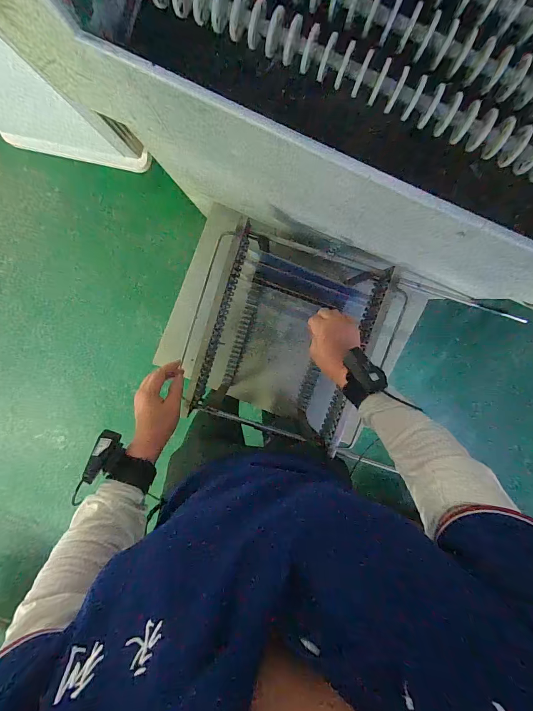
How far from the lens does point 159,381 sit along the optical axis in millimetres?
520

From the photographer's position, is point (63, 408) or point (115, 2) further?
point (63, 408)

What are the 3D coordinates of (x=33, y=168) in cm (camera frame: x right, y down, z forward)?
(-89.3, -71.4, 124.1)

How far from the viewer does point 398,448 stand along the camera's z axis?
43.4cm

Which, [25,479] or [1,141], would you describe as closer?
[1,141]

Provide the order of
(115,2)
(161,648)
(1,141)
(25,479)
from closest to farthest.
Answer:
1. (161,648)
2. (115,2)
3. (1,141)
4. (25,479)

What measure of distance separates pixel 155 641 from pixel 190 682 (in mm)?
33

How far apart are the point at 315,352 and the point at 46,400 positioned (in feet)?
4.471

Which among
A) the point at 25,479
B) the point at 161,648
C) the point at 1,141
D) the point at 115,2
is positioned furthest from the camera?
the point at 25,479

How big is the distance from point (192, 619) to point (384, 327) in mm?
546

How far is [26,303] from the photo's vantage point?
134.1 centimetres

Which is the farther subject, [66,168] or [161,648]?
[66,168]

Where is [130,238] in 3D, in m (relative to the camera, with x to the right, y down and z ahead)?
(-0.555, -0.478, 1.326)

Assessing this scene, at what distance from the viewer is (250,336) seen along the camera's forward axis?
849 mm

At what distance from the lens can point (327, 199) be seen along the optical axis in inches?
23.26

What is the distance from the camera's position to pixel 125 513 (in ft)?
1.381

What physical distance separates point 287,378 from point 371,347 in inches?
11.14

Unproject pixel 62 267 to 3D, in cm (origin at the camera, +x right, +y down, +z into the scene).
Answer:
(-84.8, -36.4, 134.5)

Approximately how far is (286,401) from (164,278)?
0.820 meters

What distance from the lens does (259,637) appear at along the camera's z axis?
19.8cm

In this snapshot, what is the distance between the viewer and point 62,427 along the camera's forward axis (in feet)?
4.752

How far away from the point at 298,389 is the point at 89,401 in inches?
42.23

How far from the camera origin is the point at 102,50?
333mm
